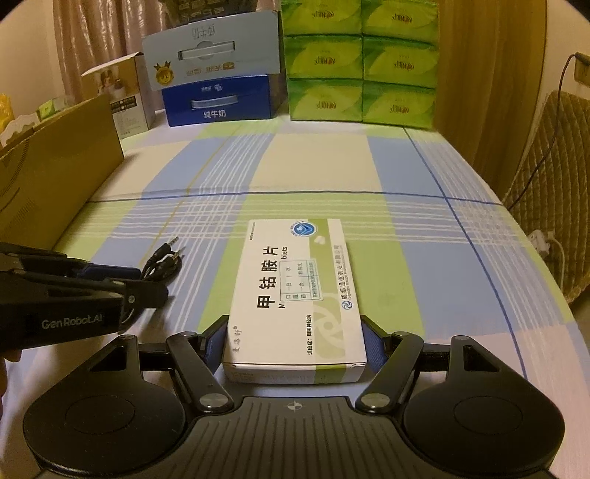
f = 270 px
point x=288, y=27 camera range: 34.1 centimetres
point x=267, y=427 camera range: 4.9 centimetres
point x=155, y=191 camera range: 30.9 centimetres
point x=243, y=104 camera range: 45.9 centimetres
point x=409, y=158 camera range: 34.4 centimetres
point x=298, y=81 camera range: 41.0 centimetres
